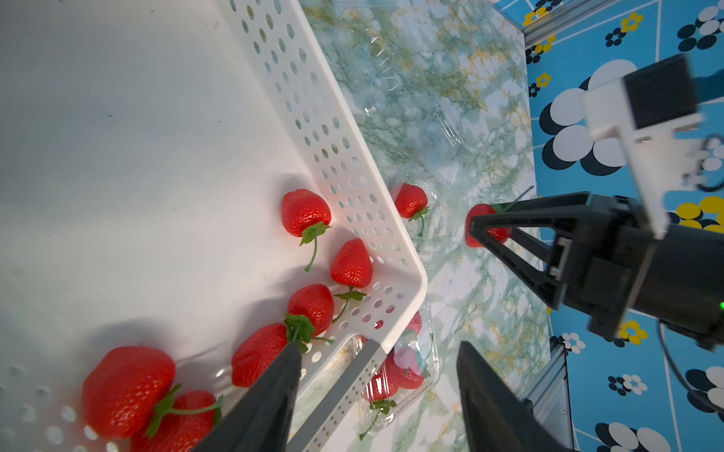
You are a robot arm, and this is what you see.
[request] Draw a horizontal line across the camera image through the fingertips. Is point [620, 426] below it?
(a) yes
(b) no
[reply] a
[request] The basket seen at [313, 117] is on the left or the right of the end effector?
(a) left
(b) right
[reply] a
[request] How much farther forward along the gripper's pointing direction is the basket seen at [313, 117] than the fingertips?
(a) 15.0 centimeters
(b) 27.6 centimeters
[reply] a
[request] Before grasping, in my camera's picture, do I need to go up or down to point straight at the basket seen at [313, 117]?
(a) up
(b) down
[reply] a
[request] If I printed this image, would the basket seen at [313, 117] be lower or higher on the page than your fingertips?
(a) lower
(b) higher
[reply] b
